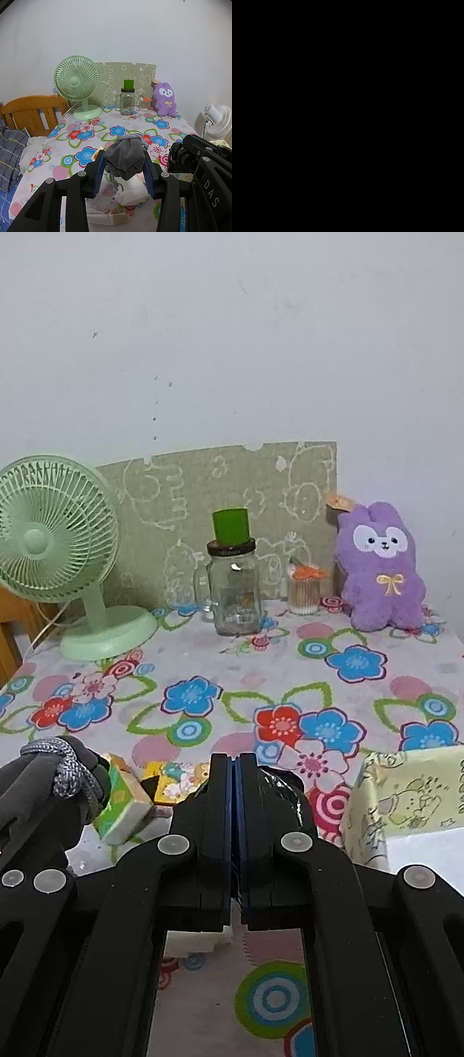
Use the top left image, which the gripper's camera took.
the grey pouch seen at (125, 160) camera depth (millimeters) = 99
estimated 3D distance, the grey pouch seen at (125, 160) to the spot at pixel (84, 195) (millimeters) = 52
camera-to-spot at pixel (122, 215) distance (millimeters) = 150
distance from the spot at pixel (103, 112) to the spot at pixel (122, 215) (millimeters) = 537
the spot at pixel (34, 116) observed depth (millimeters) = 708
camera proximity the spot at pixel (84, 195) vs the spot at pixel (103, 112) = spot at pixel (84, 195)
